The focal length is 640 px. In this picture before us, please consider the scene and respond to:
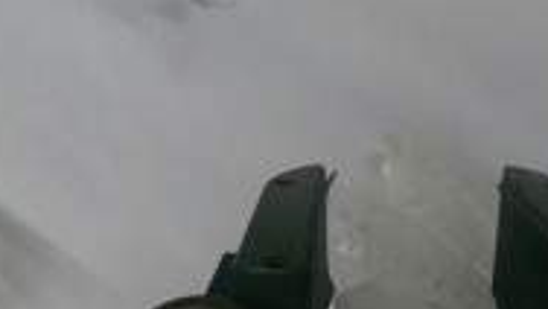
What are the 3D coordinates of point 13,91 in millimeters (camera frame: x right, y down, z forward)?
(-69, -16, 185)

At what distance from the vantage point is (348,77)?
17.0 cm

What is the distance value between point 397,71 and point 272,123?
3.6 cm

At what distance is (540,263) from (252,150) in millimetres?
96

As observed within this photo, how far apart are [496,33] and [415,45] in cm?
2.2

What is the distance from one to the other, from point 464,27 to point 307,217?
4.04 inches

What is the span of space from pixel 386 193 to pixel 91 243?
0.075m

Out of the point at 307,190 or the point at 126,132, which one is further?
the point at 126,132

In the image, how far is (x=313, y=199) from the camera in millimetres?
95

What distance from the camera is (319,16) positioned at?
0.178 m

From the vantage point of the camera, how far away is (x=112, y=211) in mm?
168

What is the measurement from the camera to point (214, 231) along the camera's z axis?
0.531 feet

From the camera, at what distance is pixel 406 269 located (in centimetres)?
14.1

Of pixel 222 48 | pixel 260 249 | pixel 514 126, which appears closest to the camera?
pixel 260 249

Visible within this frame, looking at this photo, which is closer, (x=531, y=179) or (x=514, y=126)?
(x=531, y=179)

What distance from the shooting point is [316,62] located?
6.81 inches

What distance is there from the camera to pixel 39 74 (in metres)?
0.185

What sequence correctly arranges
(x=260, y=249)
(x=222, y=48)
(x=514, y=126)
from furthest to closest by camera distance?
(x=222, y=48), (x=514, y=126), (x=260, y=249)

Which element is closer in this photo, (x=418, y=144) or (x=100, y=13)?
(x=418, y=144)

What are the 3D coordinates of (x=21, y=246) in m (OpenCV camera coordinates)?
(-0.063, 0.024, 0.169)

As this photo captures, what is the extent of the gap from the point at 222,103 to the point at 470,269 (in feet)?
0.256

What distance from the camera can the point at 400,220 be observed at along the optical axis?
0.490 feet

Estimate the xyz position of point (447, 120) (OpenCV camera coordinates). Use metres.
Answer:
(0.045, -0.009, 0.161)
